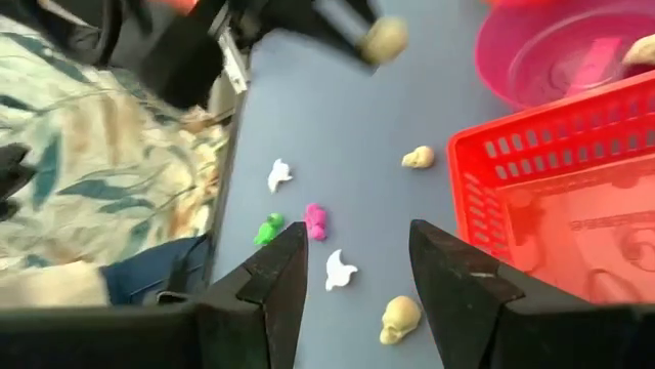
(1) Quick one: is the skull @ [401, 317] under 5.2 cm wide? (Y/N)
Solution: Y
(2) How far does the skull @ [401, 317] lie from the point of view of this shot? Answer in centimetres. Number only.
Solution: 20.8
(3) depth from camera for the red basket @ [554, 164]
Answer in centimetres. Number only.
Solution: 19.3
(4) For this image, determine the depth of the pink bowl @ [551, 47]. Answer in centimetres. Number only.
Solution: 23.4
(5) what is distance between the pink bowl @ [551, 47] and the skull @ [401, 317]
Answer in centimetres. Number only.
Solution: 21.4
